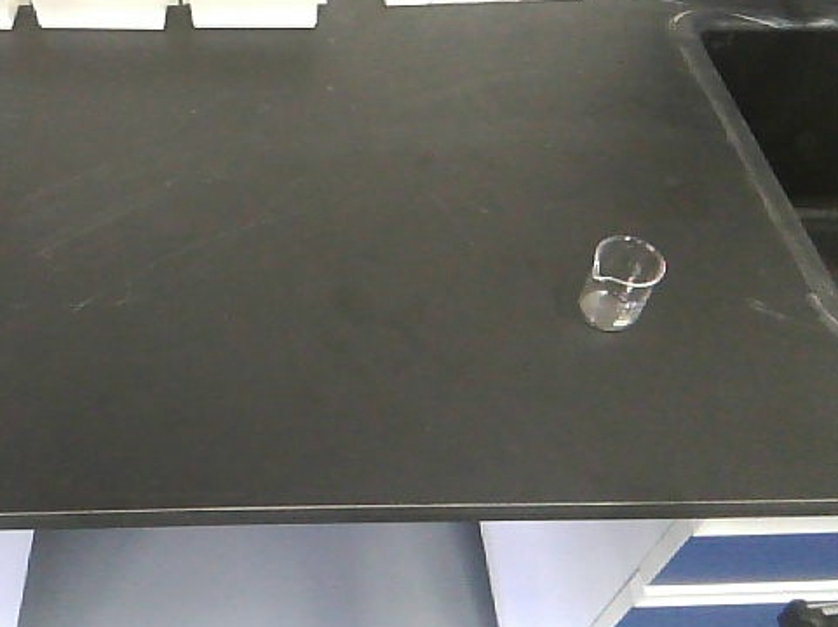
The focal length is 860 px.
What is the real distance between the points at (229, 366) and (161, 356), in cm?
5.1
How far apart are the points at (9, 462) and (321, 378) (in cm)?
22.3
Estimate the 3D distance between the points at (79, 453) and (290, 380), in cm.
15.5
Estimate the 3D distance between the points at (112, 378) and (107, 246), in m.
0.13
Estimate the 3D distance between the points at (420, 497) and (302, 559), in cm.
83.6
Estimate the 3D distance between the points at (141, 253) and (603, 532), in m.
0.52
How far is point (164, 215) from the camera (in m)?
0.72
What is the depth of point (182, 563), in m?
1.32
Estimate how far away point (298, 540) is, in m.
1.34
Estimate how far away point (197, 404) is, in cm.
60.3
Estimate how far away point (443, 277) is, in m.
0.68
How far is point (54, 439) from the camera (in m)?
0.59
